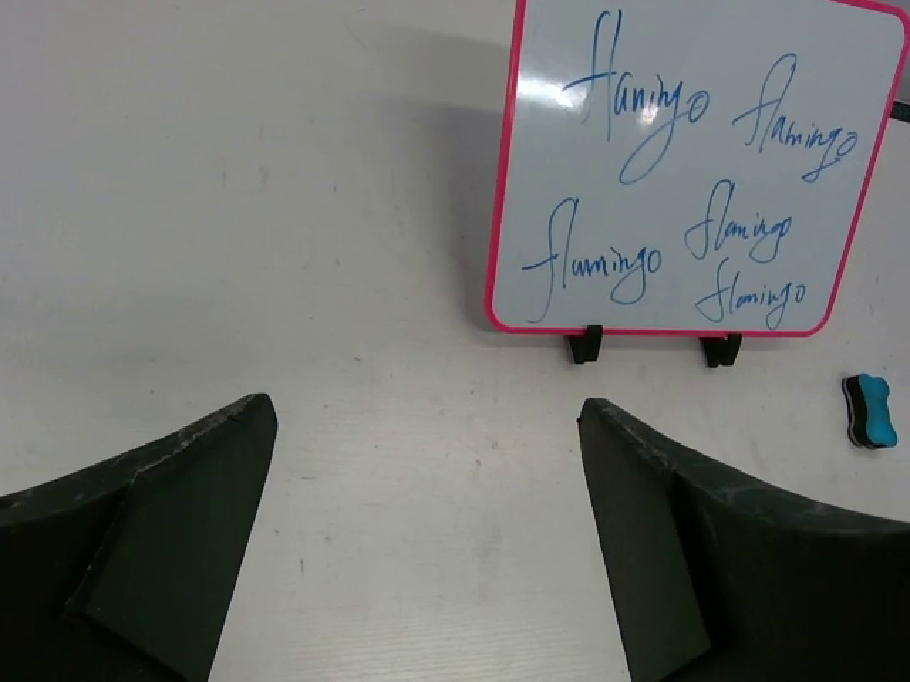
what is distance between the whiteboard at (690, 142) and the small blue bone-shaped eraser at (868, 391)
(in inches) 12.8 inches
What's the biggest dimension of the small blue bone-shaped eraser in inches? 2.9 inches
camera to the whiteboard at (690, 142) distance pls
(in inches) 17.0 inches
